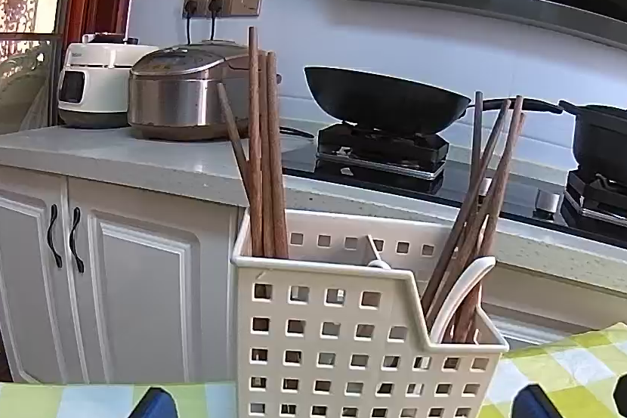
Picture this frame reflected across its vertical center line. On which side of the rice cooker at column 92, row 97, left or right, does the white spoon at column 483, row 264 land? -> left
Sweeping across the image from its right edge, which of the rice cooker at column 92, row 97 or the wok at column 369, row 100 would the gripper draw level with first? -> the wok
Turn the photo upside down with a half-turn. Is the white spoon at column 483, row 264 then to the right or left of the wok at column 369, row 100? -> left
